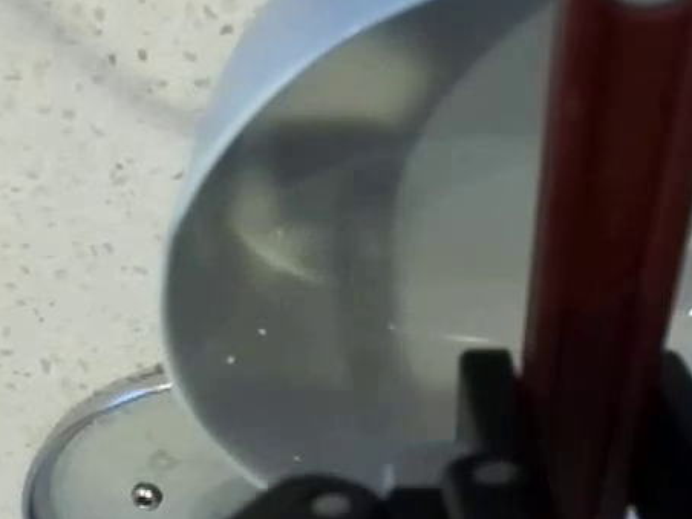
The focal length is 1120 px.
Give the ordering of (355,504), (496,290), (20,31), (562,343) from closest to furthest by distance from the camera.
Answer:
(355,504) → (562,343) → (20,31) → (496,290)

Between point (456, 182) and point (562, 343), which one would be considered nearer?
point (562, 343)

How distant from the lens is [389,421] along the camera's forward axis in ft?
0.969

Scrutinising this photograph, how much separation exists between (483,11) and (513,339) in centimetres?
10.2

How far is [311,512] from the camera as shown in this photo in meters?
0.117

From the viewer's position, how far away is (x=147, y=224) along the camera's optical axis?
29.6 centimetres

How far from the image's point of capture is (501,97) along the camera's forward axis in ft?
0.868

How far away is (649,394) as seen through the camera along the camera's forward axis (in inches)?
6.06

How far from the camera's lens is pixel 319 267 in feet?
0.970

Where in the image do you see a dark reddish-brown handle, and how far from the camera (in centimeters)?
(623, 152), 13.5 centimeters

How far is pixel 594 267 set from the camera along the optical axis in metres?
0.144

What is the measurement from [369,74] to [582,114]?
0.128 metres

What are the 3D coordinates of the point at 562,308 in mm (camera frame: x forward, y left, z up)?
(148, -29, -7)

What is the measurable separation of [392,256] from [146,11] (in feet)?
0.300

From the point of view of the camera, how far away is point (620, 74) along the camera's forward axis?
0.130m

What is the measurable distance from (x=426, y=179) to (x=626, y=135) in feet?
0.487

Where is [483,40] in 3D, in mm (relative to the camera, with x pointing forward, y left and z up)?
(253, -31, 49)

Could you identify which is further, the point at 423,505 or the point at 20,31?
the point at 20,31
